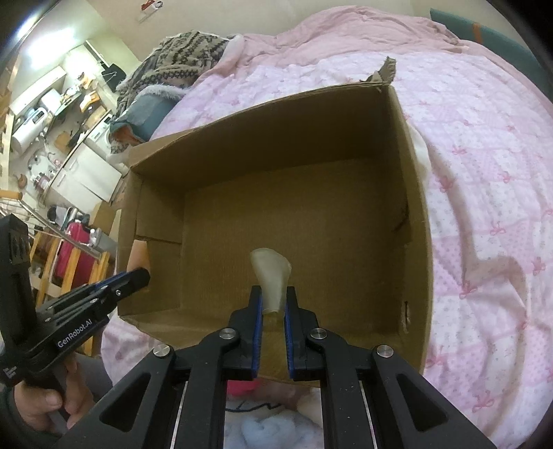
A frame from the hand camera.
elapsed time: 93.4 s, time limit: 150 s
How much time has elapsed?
The elapsed time is 93.4 s.

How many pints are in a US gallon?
Eight pints

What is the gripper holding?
It doesn't appear to be holding anything.

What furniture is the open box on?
Bed

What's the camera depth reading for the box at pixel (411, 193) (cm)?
~10.2 centimetres.

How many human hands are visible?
One human hand is visible.

